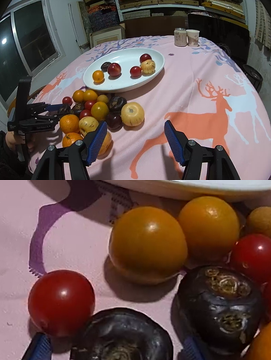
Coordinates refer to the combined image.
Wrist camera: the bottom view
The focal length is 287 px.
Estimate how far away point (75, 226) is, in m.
0.170
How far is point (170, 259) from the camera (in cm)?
13.1
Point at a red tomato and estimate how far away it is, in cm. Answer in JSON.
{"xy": [61, 303], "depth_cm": 11.3}
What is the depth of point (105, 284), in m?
0.146
